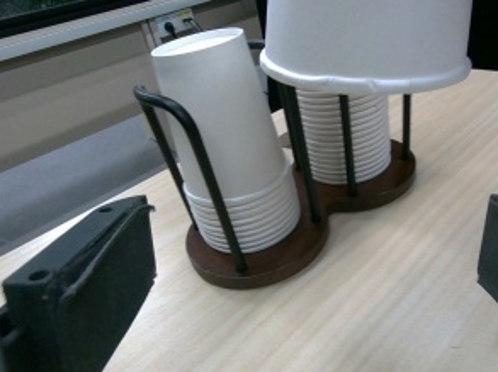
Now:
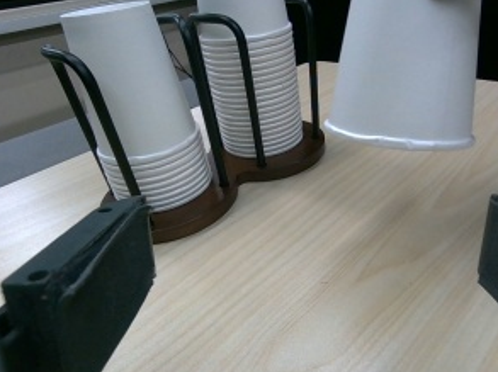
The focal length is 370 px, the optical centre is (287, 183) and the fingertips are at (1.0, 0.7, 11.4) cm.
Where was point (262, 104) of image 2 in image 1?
[353, 129]
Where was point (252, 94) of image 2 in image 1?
[347, 122]
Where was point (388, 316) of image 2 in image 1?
out of view
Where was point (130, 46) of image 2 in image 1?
[225, 85]
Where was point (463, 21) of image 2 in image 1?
out of view
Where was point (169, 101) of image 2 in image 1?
[261, 140]
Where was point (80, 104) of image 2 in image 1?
[170, 150]
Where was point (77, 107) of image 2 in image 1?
[167, 153]
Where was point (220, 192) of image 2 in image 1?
[313, 229]
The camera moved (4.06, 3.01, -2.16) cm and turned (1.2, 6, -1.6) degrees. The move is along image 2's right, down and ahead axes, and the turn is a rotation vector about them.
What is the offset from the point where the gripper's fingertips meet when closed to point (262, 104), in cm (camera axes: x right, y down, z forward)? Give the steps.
Match in image 1: (353, 129)
Lens distortion: small
With the camera's turn undone = (353, 129) rotated by (-1.2, -6, 1.6) degrees = (315, 139)
Shift in x = 315 - 262 = 53 px
Pixels from centre = 315 - 287 = 28 px
Depth = (focal length · move right - pixels from centre · move ahead) / shift = (370 · 4.06 - 28 · (-2.16)) / 53 = (1502.2 - (-60.48)) / 53 = 1562.68 / 53 = 29.5 cm
Right of the camera = (x - centre x) · depth / focal length = (262 - 287) · 29.5 / 370 = -2.0 cm
Down from the camera = (y - centre y) · depth / focal length = (104 - 183) · 29.5 / 370 = -6.3 cm
From the fingertips = (right, down, depth) - fingertips = (-2.0, -6.3, 29.5) - (1.0, 0.7, 11.4) = (-3.0, -7.0, 18.1) cm
Between the fingers? no
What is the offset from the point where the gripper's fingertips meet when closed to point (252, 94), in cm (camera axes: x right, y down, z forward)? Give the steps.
Match in image 1: (347, 122)
Lens distortion: small
With the camera's turn undone = (347, 122) rotated by (-1.2, -6, 1.6) degrees = (309, 132)
Shift in x = 309 - 252 = 57 px
Pixels from centre = 309 - 287 = 22 px
Depth = (focal length · move right - pixels from centre · move ahead) / shift = (370 · 4.06 - 22 · (-2.16)) / 57 = (1502.2 - (-47.52)) / 57 = 1549.72 / 57 = 27.2 cm
Right of the camera = (x - centre x) · depth / focal length = (252 - 287) · 27.2 / 370 = -2.6 cm
Down from the camera = (y - centre y) · depth / focal length = (94 - 183) · 27.2 / 370 = -6.5 cm
From the fingertips = (right, down, depth) - fingertips = (-2.6, -6.5, 27.2) - (1.0, 0.7, 11.4) = (-3.6, -7.2, 15.8) cm
Between the fingers? no
